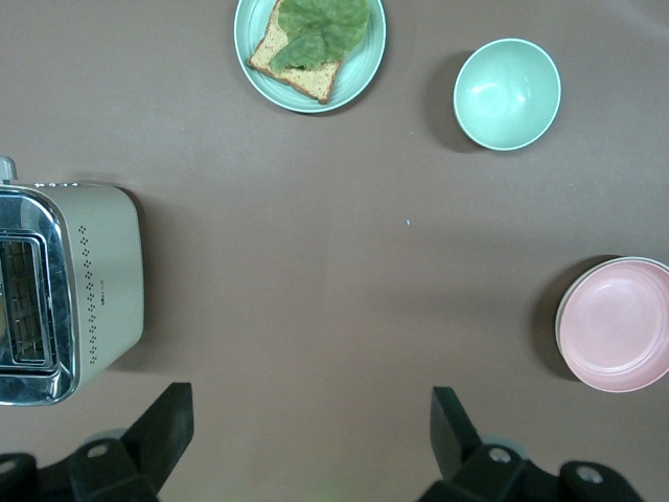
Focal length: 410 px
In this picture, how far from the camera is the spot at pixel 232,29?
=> It's roughly 54.5 cm from the lens.
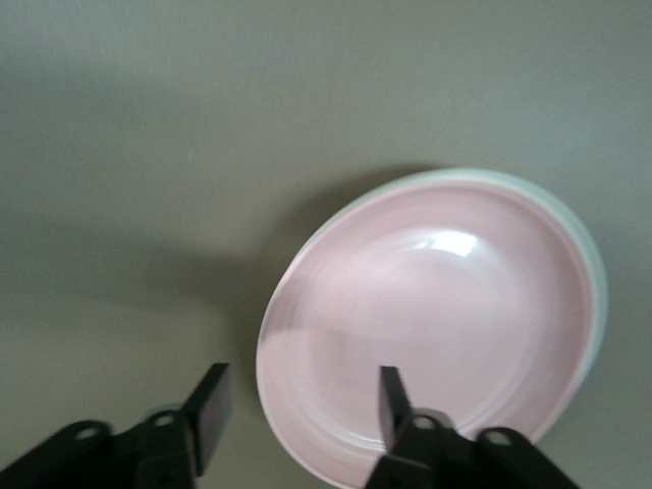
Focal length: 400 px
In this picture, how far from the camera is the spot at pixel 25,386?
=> It's roughly 24.0 cm from the lens.
